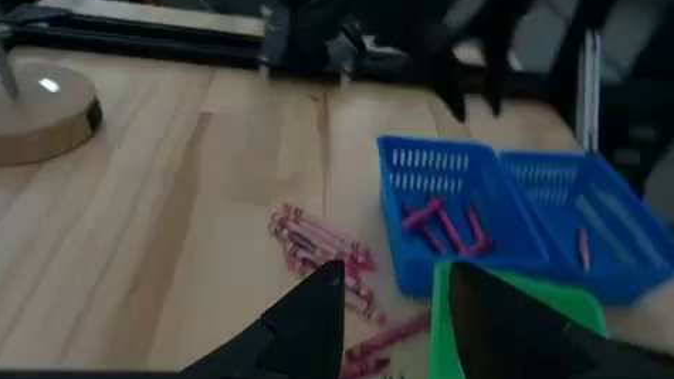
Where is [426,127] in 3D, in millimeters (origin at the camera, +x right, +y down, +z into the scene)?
(110, -76, 560)

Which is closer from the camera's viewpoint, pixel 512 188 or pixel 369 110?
pixel 512 188

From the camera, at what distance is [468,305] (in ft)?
0.293

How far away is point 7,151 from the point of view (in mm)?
411

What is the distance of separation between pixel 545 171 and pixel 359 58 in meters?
0.306

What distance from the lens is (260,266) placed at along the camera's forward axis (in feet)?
1.192

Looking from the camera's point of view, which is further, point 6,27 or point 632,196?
point 6,27

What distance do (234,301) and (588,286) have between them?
26.2 cm

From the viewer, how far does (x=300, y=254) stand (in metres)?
0.372

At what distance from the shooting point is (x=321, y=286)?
8.8 centimetres

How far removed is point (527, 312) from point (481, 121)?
0.550m

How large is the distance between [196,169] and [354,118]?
0.657 ft

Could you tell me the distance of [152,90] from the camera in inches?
21.60

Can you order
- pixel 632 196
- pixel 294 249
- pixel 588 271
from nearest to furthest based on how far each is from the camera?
1. pixel 588 271
2. pixel 294 249
3. pixel 632 196

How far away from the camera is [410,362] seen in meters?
0.311

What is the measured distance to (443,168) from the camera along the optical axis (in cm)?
44.1

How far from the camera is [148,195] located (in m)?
0.411

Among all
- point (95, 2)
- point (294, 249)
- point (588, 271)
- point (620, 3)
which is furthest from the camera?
point (95, 2)

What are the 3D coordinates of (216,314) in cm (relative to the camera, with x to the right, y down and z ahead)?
(-8.5, 8.8, 32.5)

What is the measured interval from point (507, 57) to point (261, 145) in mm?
292

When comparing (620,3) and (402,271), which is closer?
(402,271)

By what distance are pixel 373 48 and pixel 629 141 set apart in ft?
1.350

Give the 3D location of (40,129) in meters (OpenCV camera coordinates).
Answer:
(-0.260, -0.052, 0.415)
